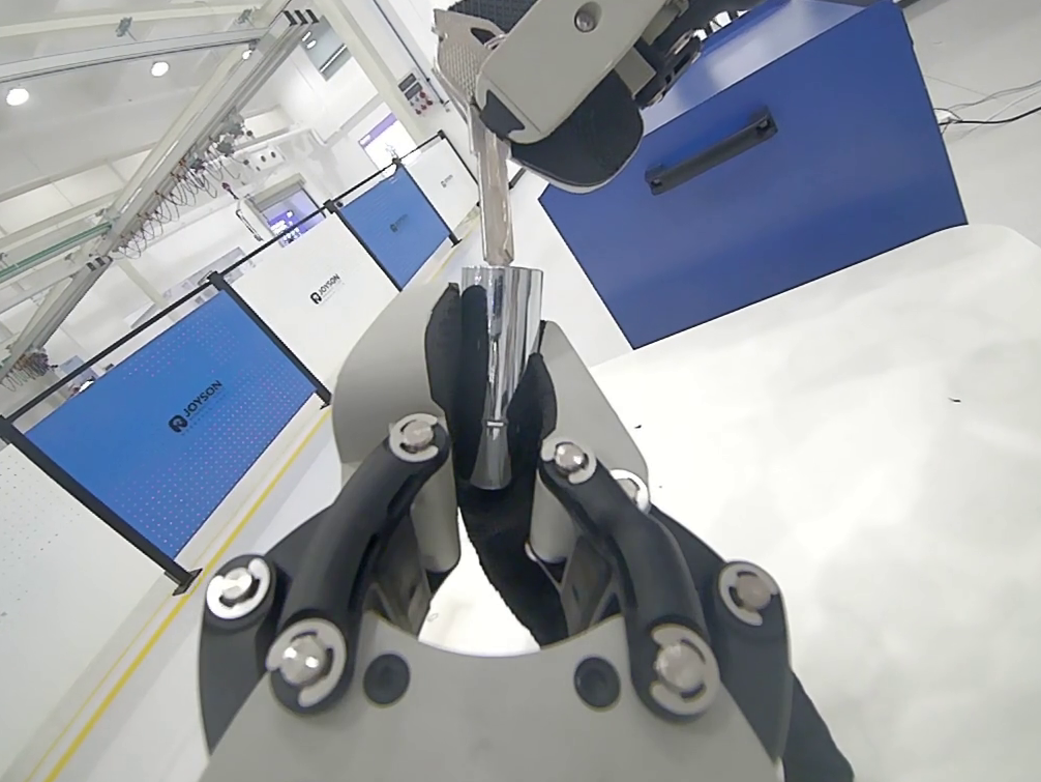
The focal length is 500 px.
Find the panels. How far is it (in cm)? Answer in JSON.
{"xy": [119, 418], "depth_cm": 256.9}
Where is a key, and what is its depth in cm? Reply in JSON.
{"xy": [496, 192], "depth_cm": 12.1}
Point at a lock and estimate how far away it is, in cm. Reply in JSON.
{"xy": [504, 355], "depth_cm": 11.7}
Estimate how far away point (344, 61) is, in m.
6.543
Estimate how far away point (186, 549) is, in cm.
262.7
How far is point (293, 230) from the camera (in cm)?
403.4
